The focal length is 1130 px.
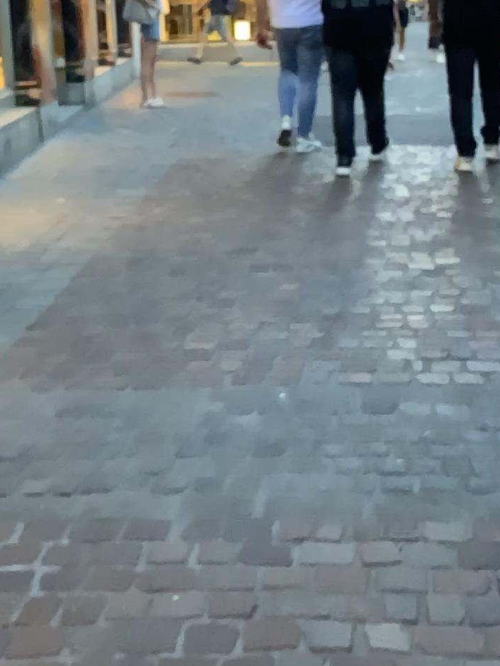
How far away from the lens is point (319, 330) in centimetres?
411

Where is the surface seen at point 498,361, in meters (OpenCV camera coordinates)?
(0.81, 0.10, 3.71)

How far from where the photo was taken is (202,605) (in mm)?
2334

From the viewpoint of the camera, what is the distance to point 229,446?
3137 millimetres

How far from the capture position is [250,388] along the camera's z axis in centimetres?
357

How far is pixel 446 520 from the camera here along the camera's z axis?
8.74ft

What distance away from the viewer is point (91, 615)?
2.32m

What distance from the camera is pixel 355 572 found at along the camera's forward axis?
244 cm

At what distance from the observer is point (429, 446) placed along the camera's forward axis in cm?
309

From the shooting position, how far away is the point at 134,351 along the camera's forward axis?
13.0 ft
